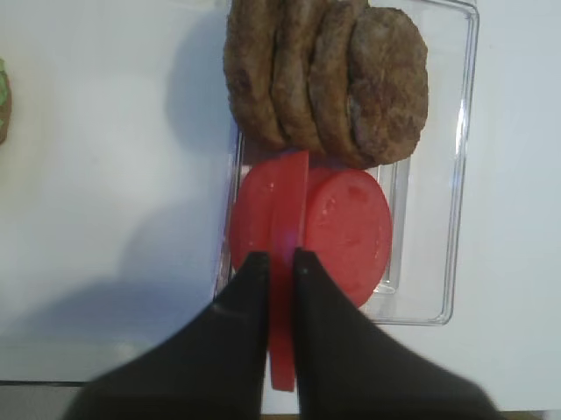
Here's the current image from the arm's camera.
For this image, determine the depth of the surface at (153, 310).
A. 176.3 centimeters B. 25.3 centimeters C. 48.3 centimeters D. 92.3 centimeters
B
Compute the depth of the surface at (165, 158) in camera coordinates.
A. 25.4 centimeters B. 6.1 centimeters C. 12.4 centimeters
A
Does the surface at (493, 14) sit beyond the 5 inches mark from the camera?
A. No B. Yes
B
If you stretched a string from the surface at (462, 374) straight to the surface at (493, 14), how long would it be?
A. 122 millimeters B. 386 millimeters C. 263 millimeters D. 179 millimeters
C
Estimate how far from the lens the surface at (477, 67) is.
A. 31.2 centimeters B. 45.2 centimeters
A
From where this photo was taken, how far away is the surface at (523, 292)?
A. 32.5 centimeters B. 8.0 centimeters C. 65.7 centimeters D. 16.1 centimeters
A
